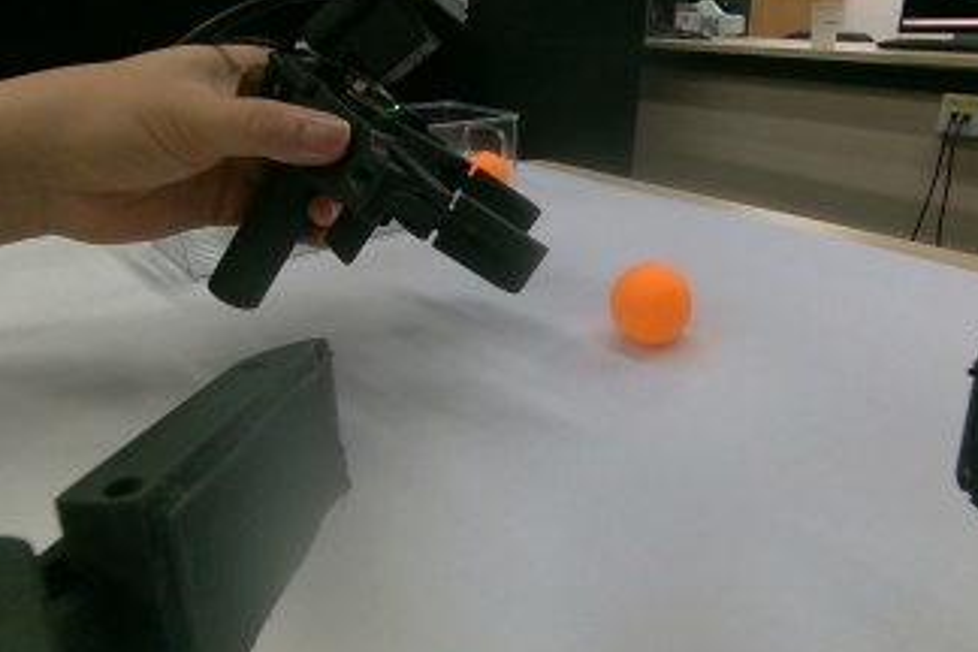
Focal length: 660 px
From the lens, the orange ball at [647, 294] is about 30.4 centimeters away.
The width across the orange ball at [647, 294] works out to 3.8 centimeters.
